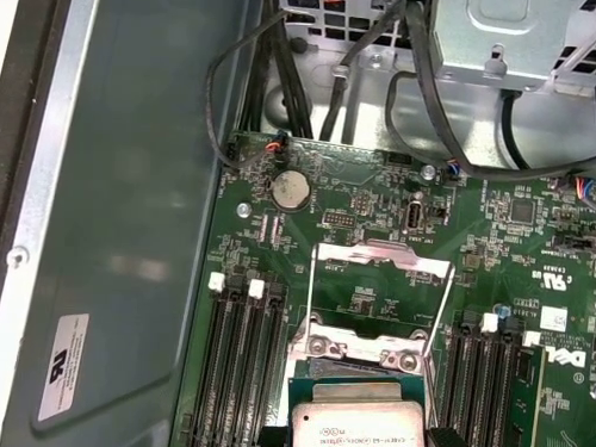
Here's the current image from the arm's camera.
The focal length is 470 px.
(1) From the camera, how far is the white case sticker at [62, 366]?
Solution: approx. 14.1 cm
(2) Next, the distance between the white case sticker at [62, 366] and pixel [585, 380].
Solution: approx. 23.5 cm
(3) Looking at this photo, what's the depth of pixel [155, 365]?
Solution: approx. 21.5 cm
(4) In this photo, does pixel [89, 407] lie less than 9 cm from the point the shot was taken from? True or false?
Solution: false
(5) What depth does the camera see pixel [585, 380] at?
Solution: approx. 22.7 cm
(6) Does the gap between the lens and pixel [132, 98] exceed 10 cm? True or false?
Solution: true
